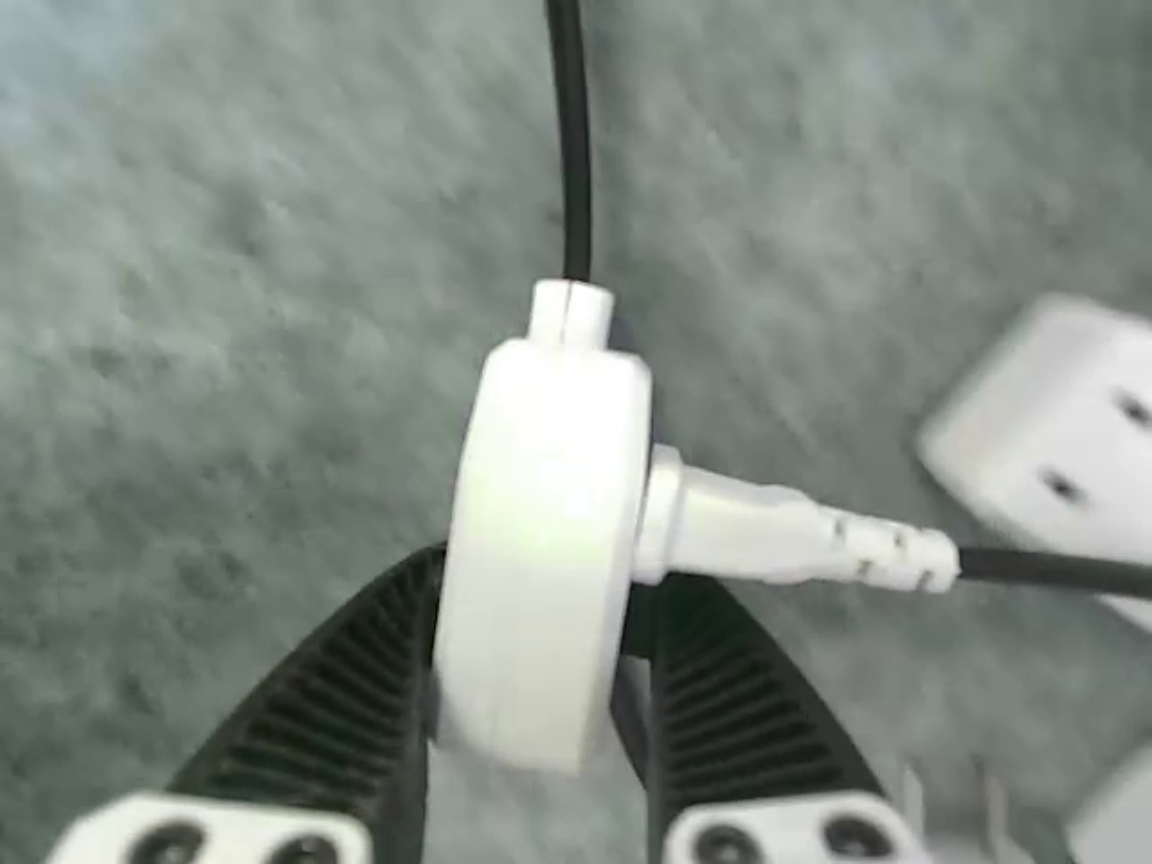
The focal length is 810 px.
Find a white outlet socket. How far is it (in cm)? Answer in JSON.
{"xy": [1041, 441], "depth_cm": 9.8}
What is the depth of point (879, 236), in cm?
11.0
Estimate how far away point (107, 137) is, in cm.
10.6
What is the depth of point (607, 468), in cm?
9.5
